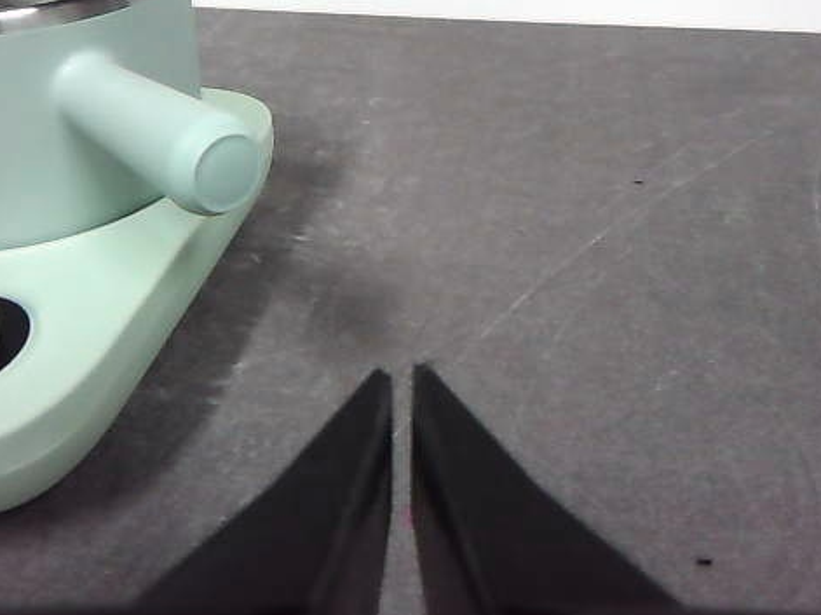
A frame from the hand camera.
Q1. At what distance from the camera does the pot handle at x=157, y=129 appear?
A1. about 23.2 centimetres

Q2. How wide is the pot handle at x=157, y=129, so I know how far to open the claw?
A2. about 2.8 centimetres

